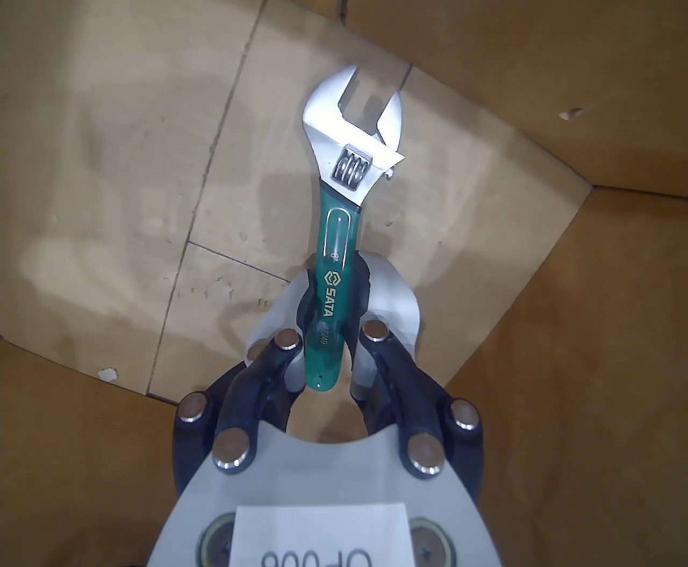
How far is the point at column 186, row 425 from me, looking through this camera, in meters?
Answer:
~0.065 m.
is the camera less than 0.3 m away from the point at column 61, row 275
Answer:
Yep.
So which is further, the point at column 358, row 195 or the point at column 62, row 242?
Answer:
The point at column 62, row 242.
From this vantage point, how far off is the point at column 129, row 51, in meters?
Answer:
~0.096 m.
What's the depth to the point at column 143, row 482, in meters?
Answer:
~0.124 m.
What depth would a depth sensor at the camera report for the point at column 188, row 172, in meters?
Answer:
~0.115 m.
I'd like to know the distance between the point at column 188, row 172 and the point at column 129, row 51. (in meters)
Answer:
~0.052 m.
